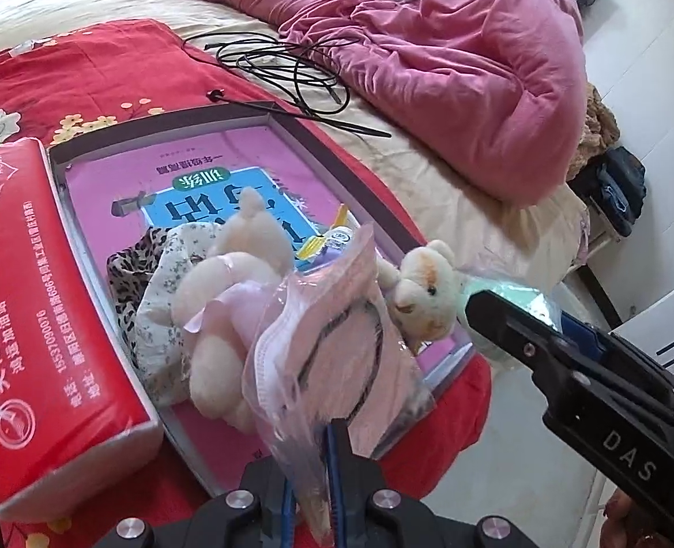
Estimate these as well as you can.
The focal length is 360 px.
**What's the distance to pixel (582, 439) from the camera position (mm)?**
I'd estimate 79 millimetres.

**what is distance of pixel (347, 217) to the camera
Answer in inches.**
10.5 inches, roughly.

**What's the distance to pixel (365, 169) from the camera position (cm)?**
It's roughly 35.2 centimetres from the lens.

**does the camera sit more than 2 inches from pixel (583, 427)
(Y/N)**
Y

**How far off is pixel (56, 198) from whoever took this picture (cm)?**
12.6 centimetres from the camera.

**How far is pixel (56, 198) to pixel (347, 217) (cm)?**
Looks like 19.6 centimetres.

